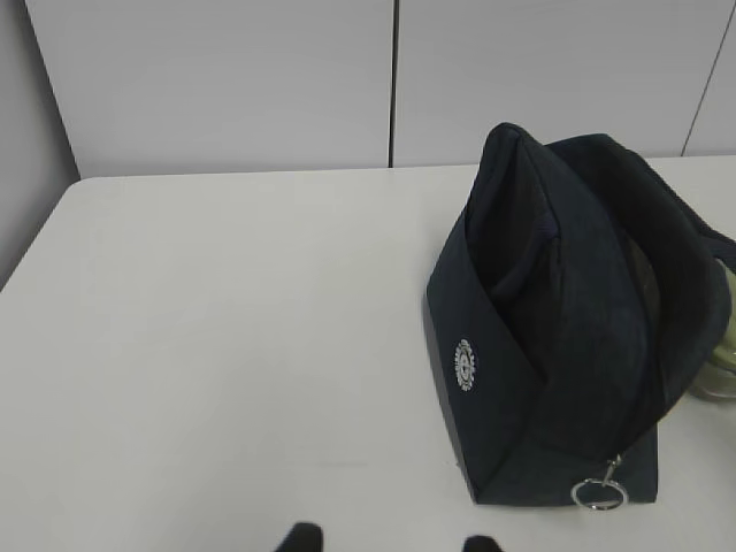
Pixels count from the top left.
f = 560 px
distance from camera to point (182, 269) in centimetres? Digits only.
54.0
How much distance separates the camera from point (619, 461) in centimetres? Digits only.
31.9
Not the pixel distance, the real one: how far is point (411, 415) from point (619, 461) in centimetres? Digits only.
14.5
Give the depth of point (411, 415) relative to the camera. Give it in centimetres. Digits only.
41.5
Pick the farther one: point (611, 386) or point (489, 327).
point (489, 327)
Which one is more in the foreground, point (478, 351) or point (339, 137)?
point (478, 351)
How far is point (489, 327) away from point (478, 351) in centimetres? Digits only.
2.1
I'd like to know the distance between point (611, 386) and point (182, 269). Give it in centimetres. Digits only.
39.6
